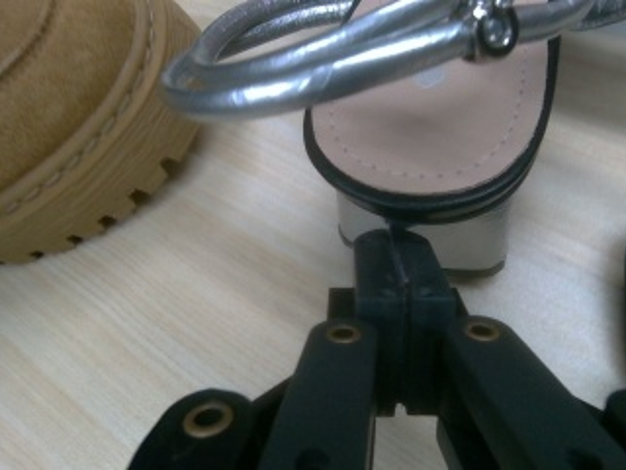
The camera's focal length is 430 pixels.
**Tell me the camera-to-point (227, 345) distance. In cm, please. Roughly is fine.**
14 cm.

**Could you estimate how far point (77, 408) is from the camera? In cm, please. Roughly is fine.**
15 cm.

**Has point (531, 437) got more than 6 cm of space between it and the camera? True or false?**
False.

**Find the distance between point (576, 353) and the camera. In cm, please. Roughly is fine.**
11 cm.

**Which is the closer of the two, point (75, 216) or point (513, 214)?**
Point (513, 214).

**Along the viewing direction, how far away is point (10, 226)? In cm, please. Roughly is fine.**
15 cm.

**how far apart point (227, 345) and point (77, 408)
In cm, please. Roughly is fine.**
6 cm.

